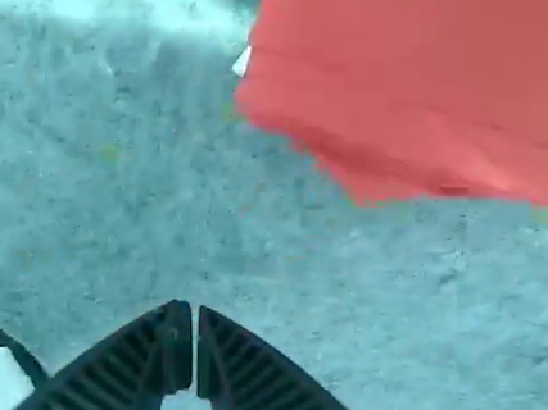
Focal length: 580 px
From the viewpoint of this photo, the spot at pixel (478, 232) is 25 cm away.
The depth of the spot at pixel (71, 246) is 23 cm.
For the spot at pixel (352, 77) versus the spot at pixel (537, 260), the deeper object is the spot at pixel (537, 260).
The spot at pixel (62, 258) has a depth from the camera of 23 cm.
The distance between the lens and the spot at pixel (96, 133) is 22 cm.
Measured in 3D, the distance from the spot at pixel (96, 133) to the spot at pixel (478, 232) is 16 cm.
The image puts the spot at pixel (225, 240) at a depth of 24 cm.
